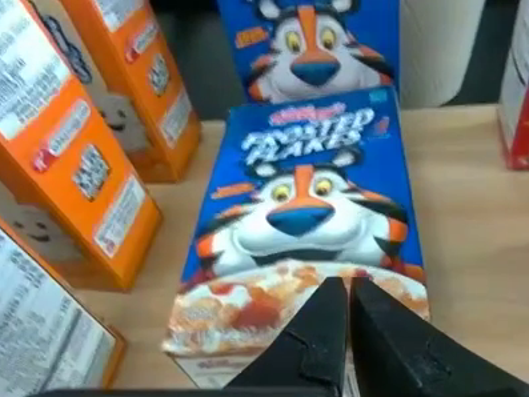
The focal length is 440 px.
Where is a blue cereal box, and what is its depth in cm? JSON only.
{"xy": [305, 220], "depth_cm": 13.8}
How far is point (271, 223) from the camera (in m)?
0.139
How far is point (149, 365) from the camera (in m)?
0.162
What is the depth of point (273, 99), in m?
0.204
